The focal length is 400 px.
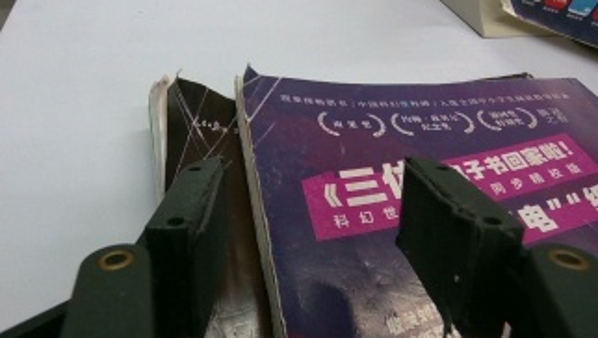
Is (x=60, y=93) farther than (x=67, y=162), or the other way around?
(x=60, y=93)

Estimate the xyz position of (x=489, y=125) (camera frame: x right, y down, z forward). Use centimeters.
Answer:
(8.4, -1.9, 18.0)

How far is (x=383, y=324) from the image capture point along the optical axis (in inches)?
4.49

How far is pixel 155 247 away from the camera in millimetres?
68

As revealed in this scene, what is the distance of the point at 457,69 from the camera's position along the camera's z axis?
0.799 ft

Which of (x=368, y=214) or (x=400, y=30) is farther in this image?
(x=400, y=30)

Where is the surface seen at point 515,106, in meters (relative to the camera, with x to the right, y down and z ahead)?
(0.102, -0.029, 0.192)

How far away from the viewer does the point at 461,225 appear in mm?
77

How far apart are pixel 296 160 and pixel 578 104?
151 mm

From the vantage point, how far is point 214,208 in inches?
3.25

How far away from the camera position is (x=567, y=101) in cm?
20.2

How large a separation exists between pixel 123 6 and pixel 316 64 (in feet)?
0.426

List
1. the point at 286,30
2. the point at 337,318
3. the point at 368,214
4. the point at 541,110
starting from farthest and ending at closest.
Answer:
the point at 286,30 → the point at 541,110 → the point at 368,214 → the point at 337,318

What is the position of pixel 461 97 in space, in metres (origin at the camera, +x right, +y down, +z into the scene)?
(0.074, -0.033, 0.186)

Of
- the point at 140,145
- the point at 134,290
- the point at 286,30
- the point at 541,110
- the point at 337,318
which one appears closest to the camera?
the point at 134,290

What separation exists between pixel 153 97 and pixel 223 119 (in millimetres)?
29

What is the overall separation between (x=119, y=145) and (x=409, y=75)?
160 mm

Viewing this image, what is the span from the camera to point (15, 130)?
0.165 metres

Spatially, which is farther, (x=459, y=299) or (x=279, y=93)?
(x=279, y=93)

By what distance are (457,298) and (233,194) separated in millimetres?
85

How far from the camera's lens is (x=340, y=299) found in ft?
0.379

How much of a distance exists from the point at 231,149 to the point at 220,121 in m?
0.016

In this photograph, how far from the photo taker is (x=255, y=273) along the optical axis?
0.409 ft
